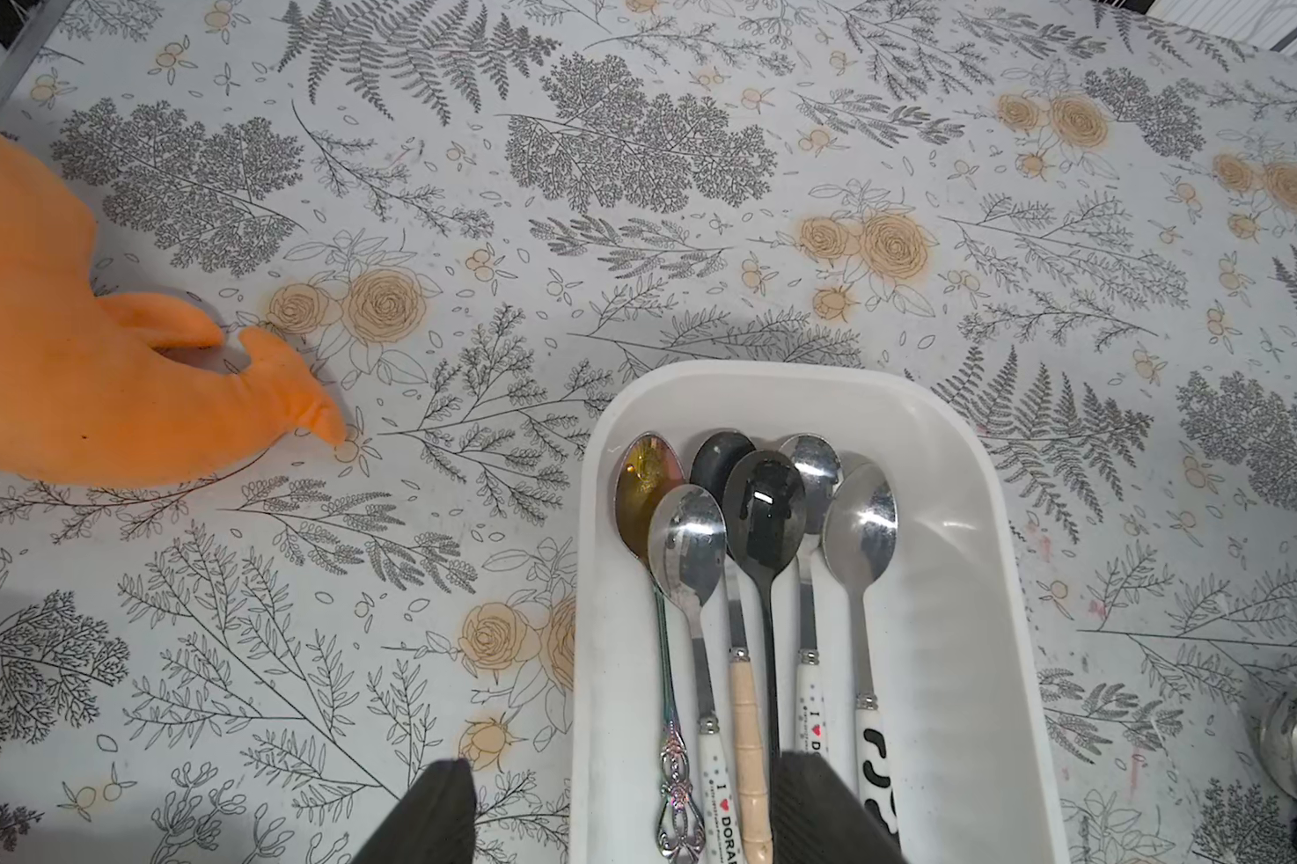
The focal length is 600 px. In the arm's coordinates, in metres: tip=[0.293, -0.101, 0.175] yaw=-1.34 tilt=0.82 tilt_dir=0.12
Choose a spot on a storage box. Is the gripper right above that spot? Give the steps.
Storage box: pixel (951, 645)
Spot straight below the gripper: (581, 728)
Gap right in the picture ≈ 0.158 m
Gap up in the picture ≈ 0.025 m
Picture right, in the arm's axes = (cos(yaw), sin(yaw)) = (cos(-1.34), sin(-1.34)) = (0.229, -0.973)
Picture up, in the arm's axes = (-sin(yaw), cos(yaw)) = (0.973, 0.229)
Move = gap right × picture right + gap up × picture up = 0.158 × (0.229, -0.973) + 0.025 × (0.973, 0.229) = (0.061, -0.148) m
Target = tip + move = (0.293, -0.101) + (0.061, -0.148) = (0.354, -0.249) m
Length of the move = √(0.061² + (-0.148)²) = 0.160 m
Lined up (within 0.02 m)? 0.160 ≥ 0.02, so no
